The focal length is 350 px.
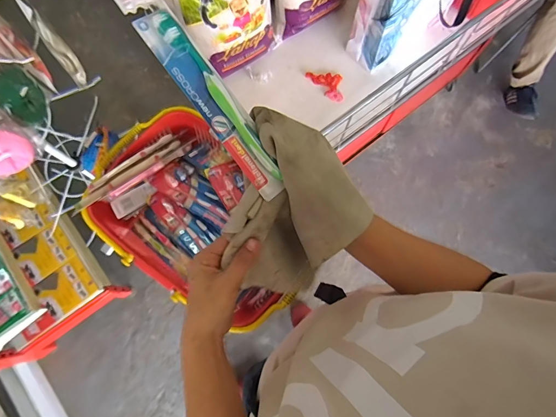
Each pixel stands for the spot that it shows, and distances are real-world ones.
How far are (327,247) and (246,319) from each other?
0.482m

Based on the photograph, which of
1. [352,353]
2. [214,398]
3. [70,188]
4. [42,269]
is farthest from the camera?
[42,269]

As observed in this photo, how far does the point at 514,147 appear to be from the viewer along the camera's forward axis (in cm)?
160.8

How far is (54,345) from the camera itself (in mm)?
1371

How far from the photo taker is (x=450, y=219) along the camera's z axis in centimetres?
147.2

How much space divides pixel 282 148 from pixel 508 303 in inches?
8.74

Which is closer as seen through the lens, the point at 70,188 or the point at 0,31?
the point at 0,31

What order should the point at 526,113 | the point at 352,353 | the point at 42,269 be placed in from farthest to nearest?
the point at 526,113, the point at 42,269, the point at 352,353

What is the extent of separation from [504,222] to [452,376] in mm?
1562

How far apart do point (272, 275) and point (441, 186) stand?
135.9 cm

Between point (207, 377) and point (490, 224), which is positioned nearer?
point (207, 377)

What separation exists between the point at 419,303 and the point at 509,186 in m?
1.550

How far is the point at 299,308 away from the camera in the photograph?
135.3cm

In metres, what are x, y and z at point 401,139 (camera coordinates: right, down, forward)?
(0.571, -0.319, 1.609)

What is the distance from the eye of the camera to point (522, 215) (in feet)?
5.035

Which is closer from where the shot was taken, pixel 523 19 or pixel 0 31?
pixel 0 31

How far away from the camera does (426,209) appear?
1478mm

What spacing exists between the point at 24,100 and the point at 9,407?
4.009ft

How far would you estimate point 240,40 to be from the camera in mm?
860

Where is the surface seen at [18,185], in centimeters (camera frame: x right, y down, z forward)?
(-54.8, -4.8, 75.0)

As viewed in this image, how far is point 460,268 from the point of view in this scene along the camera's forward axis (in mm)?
371

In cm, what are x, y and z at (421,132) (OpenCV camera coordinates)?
(67.5, -35.9, 162.7)

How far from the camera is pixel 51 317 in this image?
116.8 cm
